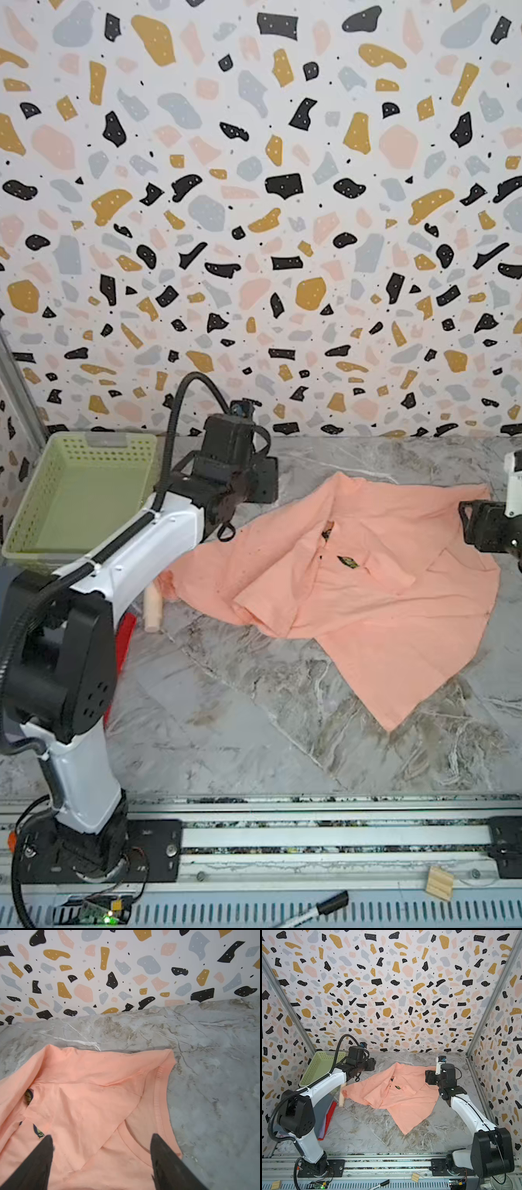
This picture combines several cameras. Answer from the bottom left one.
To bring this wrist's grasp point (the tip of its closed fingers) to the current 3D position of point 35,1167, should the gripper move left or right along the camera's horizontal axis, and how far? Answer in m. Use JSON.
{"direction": "left", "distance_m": 0.025}

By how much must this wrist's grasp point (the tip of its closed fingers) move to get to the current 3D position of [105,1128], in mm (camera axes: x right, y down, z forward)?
(-30, 73, 184)

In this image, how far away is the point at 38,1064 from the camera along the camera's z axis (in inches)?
12.41

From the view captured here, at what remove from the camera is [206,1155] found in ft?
0.842

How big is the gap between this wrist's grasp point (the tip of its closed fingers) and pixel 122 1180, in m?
0.195

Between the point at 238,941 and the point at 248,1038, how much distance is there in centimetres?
18.9

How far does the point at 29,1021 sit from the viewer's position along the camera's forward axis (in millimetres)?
486

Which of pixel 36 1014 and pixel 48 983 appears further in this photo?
pixel 36 1014

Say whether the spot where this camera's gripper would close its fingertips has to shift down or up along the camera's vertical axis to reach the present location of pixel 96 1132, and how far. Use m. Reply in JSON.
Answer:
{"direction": "down", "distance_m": 0.080}

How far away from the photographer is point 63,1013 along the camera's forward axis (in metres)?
0.468

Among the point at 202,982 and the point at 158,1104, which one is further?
the point at 202,982

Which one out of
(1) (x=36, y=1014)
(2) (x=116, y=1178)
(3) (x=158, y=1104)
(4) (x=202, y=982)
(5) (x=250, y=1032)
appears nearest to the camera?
(2) (x=116, y=1178)

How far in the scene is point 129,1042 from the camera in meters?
0.383

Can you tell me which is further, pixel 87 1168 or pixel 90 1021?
pixel 90 1021

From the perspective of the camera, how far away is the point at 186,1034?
383mm

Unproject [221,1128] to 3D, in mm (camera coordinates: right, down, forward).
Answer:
(145, 106, 276)

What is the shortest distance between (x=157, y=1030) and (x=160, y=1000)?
11.0cm

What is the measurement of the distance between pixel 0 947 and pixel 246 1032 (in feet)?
1.984

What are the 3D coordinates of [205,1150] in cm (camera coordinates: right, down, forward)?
(11.4, 13.3, 26.0)

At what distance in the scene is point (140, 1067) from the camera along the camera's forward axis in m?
0.339

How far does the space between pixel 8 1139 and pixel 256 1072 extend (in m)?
0.511

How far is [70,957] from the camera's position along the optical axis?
1.113 ft

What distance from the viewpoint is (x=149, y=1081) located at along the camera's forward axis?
0.324 metres

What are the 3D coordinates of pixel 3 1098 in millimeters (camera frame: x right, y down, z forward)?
(-298, 85, 295)

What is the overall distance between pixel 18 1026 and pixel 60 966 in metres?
0.259

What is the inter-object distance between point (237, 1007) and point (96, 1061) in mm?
366

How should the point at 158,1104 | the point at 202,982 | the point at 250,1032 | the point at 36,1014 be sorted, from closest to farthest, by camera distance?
the point at 158,1104 < the point at 250,1032 < the point at 202,982 < the point at 36,1014
